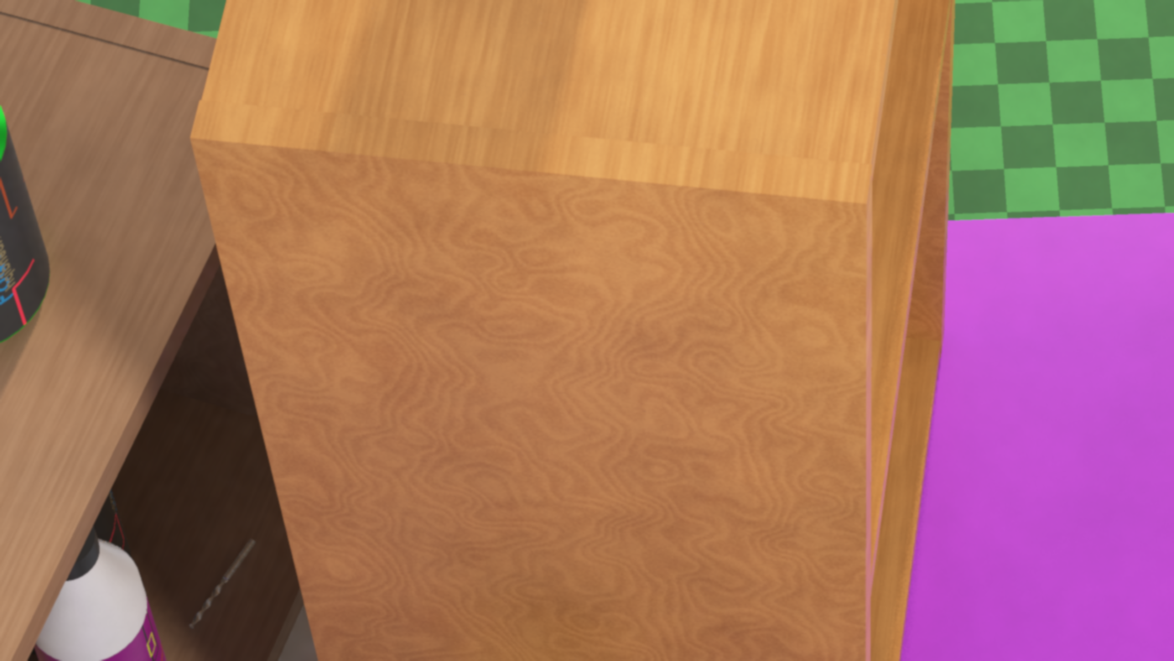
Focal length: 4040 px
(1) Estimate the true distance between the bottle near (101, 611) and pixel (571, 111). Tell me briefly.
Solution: roughly 0.52 m
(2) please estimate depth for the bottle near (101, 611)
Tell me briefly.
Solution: Depth: 1.81 m.
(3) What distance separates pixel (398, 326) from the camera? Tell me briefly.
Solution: Looks like 1.46 m.
